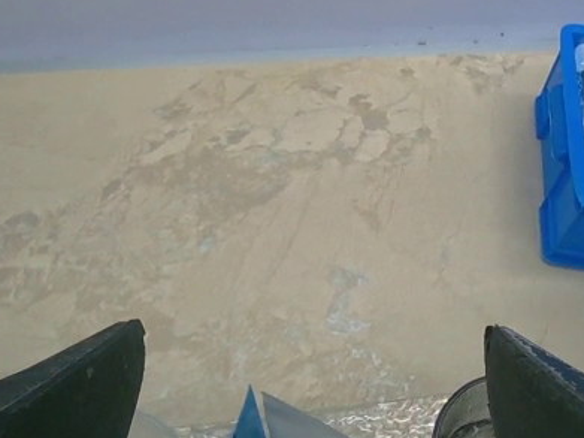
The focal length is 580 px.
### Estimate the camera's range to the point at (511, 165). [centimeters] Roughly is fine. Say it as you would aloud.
fifty-one centimetres

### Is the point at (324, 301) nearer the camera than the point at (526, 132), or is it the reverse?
the point at (324, 301)

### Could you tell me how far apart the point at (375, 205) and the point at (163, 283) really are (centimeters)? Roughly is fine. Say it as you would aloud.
eighteen centimetres

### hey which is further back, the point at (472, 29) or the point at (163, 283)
the point at (472, 29)

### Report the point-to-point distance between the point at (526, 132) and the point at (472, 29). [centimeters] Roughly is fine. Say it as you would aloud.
fifteen centimetres

